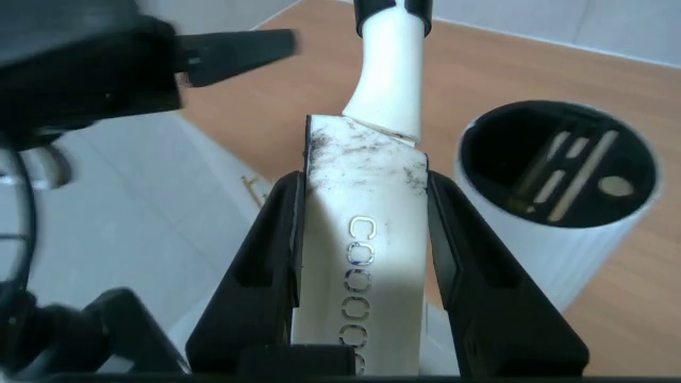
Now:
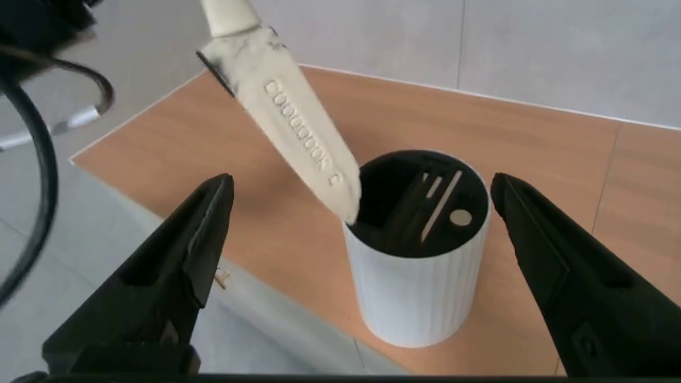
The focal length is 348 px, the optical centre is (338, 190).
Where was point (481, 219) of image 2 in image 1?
[646, 191]
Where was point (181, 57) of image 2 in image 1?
out of view
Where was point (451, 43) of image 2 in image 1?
out of view
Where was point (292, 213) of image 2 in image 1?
hidden
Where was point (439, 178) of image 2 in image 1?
[586, 135]
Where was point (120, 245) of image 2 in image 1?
[194, 183]
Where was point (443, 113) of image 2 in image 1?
[557, 70]
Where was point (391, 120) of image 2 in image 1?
[492, 75]
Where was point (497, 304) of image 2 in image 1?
[621, 295]
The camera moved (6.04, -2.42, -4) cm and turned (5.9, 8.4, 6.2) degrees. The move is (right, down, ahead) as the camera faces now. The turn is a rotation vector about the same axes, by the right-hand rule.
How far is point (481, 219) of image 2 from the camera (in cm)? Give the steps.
In image 1: (646, 191)
Lens distortion: small
With the camera's turn undone = (646, 191) rotated by (-5.9, -8.4, -6.2) degrees = (566, 198)
Shift in x = 566 - 481 = 85 px
Pixels from centre = 566 - 338 = 228 px
Depth = (focal length * move right - pixels from centre * move ahead) / shift = (348 * 6.04 - 228 * (-4)) / 85 = (2101.92 - (-912)) / 85 = 3013.92 / 85 = 35.5 cm
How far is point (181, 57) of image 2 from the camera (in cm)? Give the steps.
In image 1: out of view, so can't triangulate
Depth by eye ~ 101.8 cm
